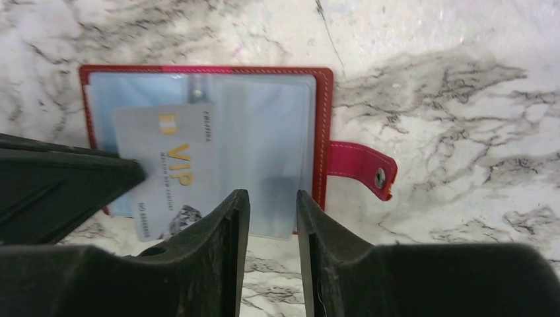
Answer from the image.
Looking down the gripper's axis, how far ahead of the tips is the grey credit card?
About 0.034 meters
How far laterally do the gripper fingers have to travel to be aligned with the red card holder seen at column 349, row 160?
Right by 0.045 meters
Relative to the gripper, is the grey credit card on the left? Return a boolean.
True
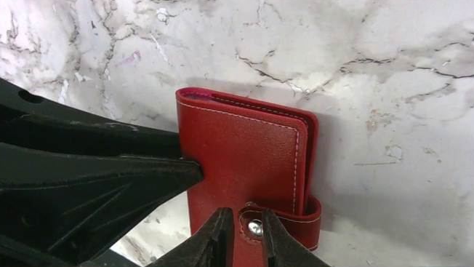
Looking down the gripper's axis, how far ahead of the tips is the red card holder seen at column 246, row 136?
About 0.024 meters
